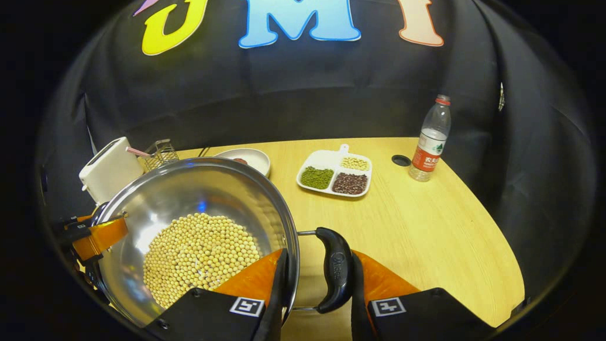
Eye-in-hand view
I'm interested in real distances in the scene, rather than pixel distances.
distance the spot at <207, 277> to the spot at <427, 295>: 20.2 cm.
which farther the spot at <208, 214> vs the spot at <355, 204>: The spot at <355, 204>.
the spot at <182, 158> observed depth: 55.1 cm.
